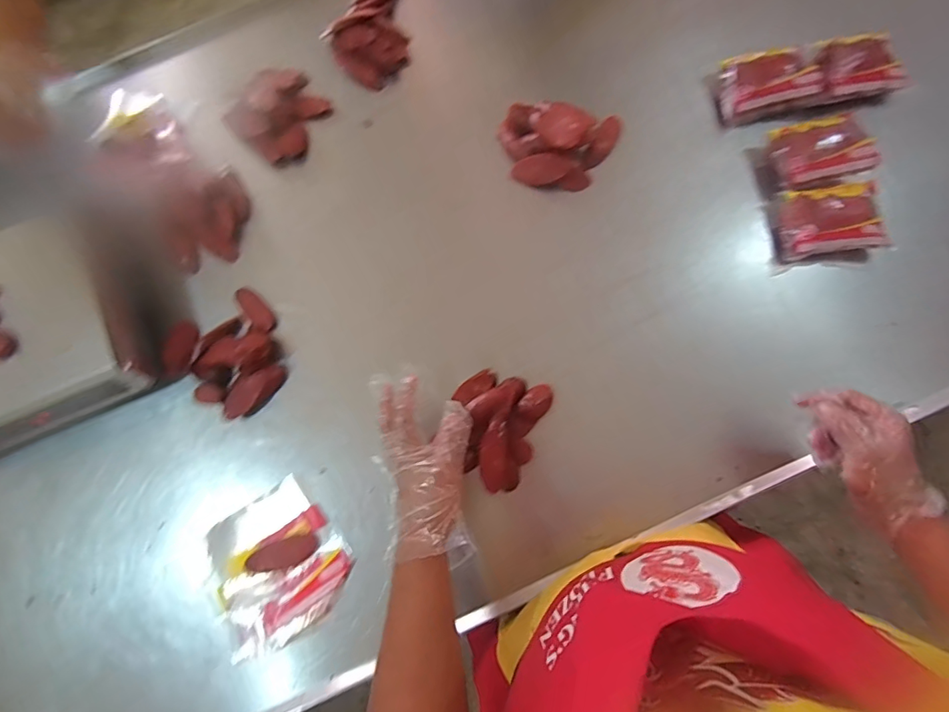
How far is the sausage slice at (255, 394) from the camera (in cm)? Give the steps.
Edges: (223, 404), (287, 379)
Physical size ≈ 10.1 cm
Size in pixels = √((287 - 223)² + (404 - 379)²) = 69 px
Focal length ≈ 470 px
Distance = focal length · physical size / size in pixels = 470 · 10.1 / 69 = 68.8 cm
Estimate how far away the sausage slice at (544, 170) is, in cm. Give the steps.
Edges: (511, 176), (576, 163)
Physical size ≈ 10.5 cm
Size in pixels = √((576 - 511)² + (176 - 163)²) = 66 px
Distance = focal length · physical size / size in pixels = 470 · 10.5 / 66 = 74.8 cm
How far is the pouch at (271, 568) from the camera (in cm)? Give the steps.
Edges: (223, 616), (342, 536)
Physical size ≈ 19.6 cm
Size in pixels = √((342 - 223)² + (616 - 536)²) = 143 px
Distance = focal length · physical size / size in pixels = 470 · 19.6 / 143 = 64.4 cm
